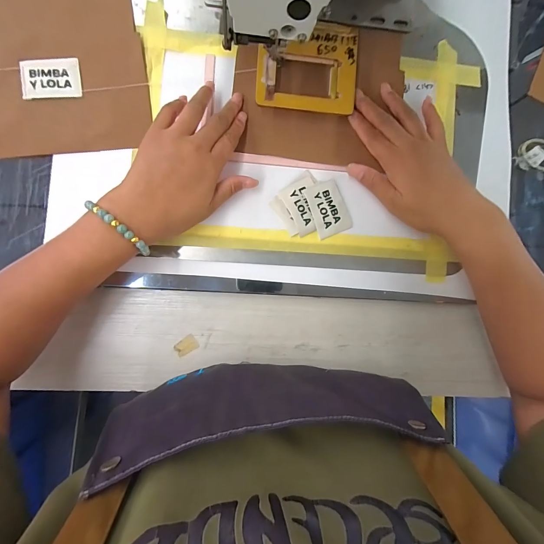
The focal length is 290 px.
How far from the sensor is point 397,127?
12.23 inches

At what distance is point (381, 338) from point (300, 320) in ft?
0.33

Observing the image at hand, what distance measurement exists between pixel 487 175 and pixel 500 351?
202 mm

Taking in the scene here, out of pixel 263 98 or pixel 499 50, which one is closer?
pixel 263 98

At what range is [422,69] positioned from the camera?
34.3cm

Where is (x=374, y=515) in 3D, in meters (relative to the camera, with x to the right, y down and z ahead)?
(0.061, 0.146, 0.174)

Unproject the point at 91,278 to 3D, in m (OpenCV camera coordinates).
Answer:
(-0.156, 0.006, 0.253)

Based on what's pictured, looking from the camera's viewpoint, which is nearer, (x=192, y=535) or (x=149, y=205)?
(x=192, y=535)

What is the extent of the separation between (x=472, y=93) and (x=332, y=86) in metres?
0.18

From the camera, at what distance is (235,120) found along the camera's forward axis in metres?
0.31

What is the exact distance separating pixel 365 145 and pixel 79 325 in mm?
371

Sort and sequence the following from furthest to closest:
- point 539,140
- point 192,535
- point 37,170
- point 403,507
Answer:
point 539,140, point 37,170, point 403,507, point 192,535

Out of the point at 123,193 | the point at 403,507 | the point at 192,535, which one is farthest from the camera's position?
the point at 123,193

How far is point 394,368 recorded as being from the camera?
34.7 cm

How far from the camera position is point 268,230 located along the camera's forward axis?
0.32m

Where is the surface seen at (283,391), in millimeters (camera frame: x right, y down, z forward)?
(9, 94, 231)

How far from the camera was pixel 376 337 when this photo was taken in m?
0.35

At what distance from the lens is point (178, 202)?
0.27 meters

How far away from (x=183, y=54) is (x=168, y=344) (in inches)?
12.55

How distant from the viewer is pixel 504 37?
352mm

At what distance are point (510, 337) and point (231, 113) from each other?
14.54 inches

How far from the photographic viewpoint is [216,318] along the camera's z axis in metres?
0.33

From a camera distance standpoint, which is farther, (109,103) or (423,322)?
(423,322)
